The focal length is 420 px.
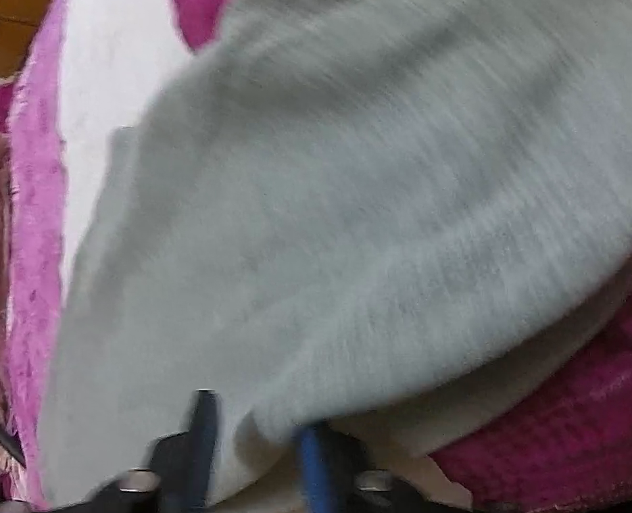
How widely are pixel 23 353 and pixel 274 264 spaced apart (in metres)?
0.62

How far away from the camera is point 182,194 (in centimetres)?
17.8

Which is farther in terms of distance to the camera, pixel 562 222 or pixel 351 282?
pixel 351 282

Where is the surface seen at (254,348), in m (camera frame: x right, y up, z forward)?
(-0.022, -0.034, 0.148)

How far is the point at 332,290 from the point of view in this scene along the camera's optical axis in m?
0.13

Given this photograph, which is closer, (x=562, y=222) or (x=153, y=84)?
(x=562, y=222)

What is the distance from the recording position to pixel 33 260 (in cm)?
52.6

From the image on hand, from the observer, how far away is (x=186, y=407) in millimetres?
176

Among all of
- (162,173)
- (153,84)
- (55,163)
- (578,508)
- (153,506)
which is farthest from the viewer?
(55,163)

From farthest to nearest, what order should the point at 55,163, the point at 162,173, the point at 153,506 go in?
the point at 55,163
the point at 162,173
the point at 153,506

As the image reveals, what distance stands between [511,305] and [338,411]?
0.175 ft

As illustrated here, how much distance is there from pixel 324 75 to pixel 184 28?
151mm

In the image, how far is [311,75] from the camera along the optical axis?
4.89 inches

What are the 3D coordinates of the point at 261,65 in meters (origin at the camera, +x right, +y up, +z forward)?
(-0.017, 0.066, 0.131)

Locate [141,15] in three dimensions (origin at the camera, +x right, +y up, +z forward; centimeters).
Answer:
(-14.1, 21.4, 29.3)

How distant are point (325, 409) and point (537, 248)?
68mm

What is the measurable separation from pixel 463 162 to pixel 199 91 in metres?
0.11

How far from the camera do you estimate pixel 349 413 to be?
0.11m

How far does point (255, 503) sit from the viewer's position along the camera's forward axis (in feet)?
0.52

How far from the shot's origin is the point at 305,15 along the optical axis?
12.0cm

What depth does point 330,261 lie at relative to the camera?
0.13m

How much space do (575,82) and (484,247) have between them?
4.9 centimetres

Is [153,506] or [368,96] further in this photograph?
[368,96]
